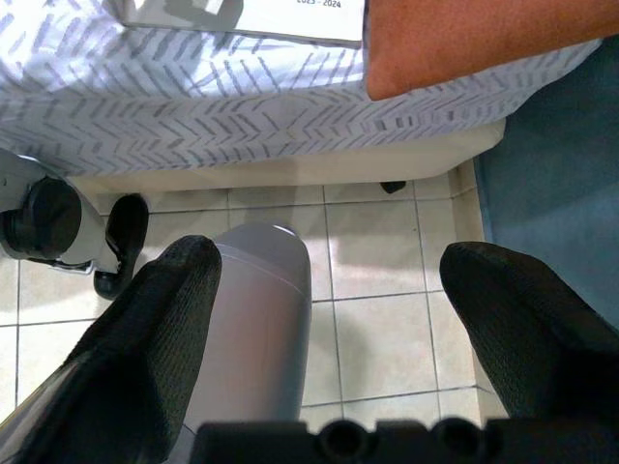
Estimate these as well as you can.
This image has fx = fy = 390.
Where along the depth axis is the tiled floor at <387, 337>, counting from the camera? Answer: 0.773 meters
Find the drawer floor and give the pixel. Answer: not found
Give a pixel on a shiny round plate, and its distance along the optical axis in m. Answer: no shiny round plate in this image
Say the depth of the spot at pixel <411, 37>. Answer: 0.275 meters
